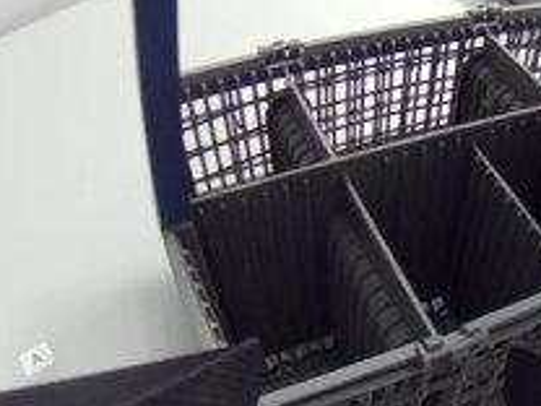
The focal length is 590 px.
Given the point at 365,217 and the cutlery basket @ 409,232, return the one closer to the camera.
The point at 365,217 is the nearer one.
